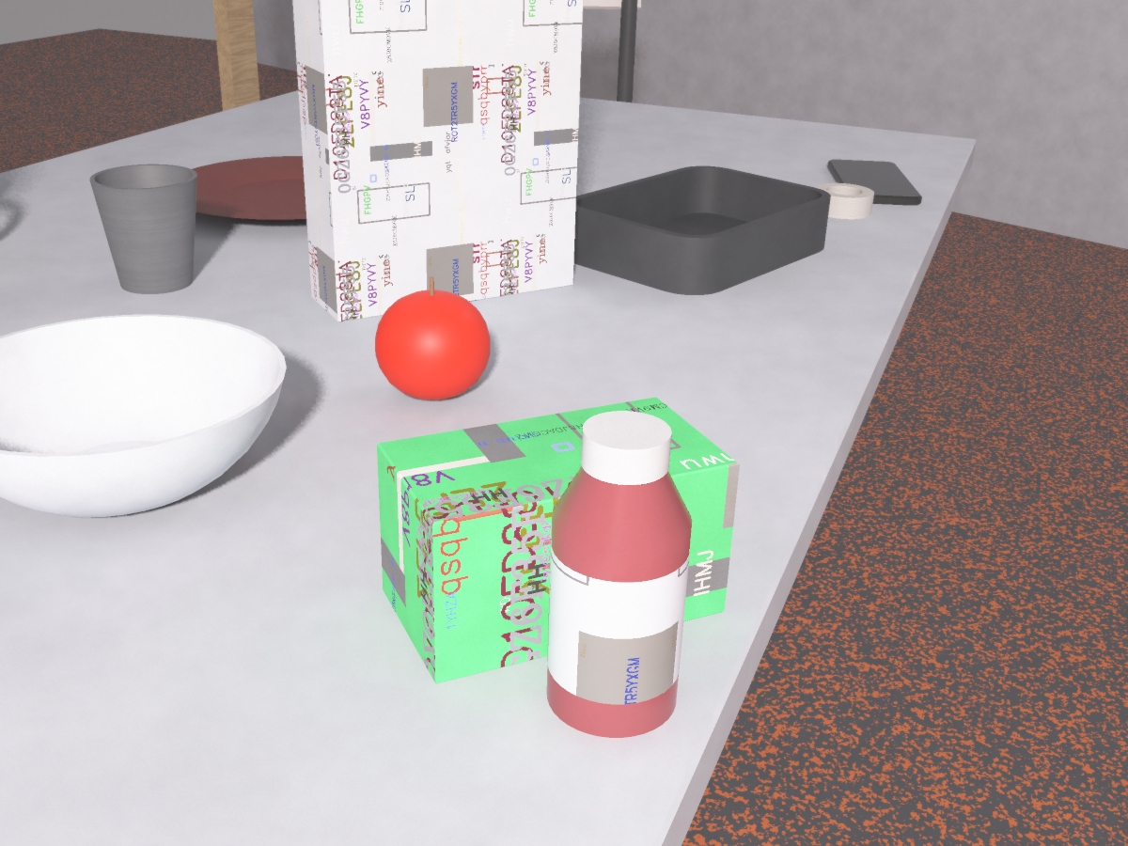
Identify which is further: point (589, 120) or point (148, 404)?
point (589, 120)

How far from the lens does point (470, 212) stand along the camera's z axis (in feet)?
2.65

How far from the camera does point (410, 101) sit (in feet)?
2.48

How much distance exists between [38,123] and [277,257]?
3.87 m

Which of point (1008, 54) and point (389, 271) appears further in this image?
point (1008, 54)

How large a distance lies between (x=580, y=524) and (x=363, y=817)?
0.388 ft

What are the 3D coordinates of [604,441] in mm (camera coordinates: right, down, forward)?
(13, 6, 394)

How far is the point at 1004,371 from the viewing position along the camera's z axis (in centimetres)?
245.5

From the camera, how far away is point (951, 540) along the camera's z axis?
183.6 centimetres

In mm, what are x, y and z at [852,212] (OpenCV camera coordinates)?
(253, -185, 1052)

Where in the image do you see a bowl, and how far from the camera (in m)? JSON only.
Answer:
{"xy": [129, 405], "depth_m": 0.632}

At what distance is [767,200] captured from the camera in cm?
100.7

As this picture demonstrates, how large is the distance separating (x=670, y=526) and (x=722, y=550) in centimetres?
9.1

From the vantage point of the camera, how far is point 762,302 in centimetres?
85.2

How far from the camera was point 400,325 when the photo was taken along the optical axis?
0.65m

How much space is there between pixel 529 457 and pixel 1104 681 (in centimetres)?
131.4

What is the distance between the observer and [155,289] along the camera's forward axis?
2.713 feet

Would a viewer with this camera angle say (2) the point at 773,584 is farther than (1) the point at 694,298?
No
